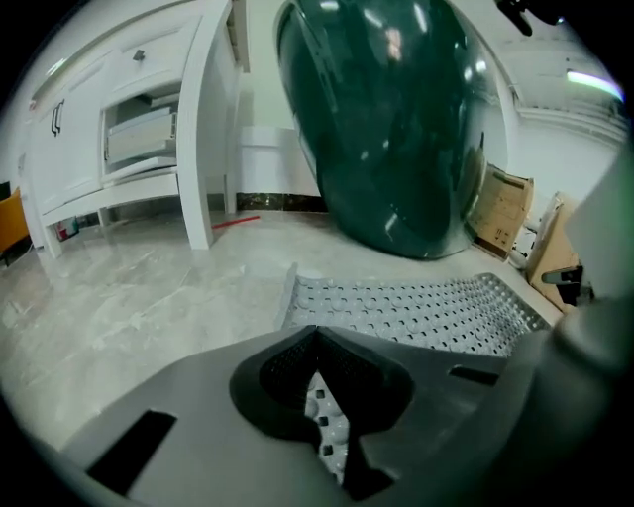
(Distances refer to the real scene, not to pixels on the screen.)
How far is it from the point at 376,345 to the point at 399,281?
10.81 inches

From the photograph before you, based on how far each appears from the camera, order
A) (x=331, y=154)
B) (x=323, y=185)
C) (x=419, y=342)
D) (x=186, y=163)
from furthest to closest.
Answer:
(x=323, y=185), (x=331, y=154), (x=186, y=163), (x=419, y=342)

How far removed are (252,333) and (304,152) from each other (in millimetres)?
516

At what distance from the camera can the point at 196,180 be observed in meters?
0.28

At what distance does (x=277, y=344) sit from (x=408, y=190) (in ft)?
1.32

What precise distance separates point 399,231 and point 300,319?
352 millimetres

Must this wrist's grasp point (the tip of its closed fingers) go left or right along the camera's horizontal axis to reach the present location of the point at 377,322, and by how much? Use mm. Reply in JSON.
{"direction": "right", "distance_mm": 86}

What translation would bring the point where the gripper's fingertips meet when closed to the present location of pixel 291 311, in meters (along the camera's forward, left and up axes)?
(0.107, 0.044, -0.035)

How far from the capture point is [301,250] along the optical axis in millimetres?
410

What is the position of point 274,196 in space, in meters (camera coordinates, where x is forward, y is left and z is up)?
(0.757, 0.218, 0.301)

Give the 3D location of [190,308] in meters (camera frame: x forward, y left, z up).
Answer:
(0.188, 0.197, -0.088)

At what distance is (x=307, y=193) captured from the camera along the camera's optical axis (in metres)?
0.78

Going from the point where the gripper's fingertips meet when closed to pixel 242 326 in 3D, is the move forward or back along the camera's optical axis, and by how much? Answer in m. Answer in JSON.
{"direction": "forward", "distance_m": 0.072}

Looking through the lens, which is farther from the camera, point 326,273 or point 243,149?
point 243,149

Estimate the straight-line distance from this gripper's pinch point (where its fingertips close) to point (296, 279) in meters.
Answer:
0.18

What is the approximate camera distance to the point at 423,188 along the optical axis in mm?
297

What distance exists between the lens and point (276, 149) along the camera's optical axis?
25.55 inches

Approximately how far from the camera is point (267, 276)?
289 millimetres

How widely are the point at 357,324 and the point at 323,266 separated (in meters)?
0.16

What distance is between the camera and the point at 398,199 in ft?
1.13

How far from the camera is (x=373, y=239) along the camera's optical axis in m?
0.44

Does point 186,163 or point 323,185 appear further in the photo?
point 323,185

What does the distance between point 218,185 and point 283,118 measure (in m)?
0.47

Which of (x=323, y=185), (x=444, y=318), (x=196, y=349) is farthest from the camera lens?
(x=323, y=185)

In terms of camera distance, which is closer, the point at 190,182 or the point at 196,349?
the point at 196,349

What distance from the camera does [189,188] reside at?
0.918 ft

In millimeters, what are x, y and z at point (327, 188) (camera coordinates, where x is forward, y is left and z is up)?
(447, -36, 202)
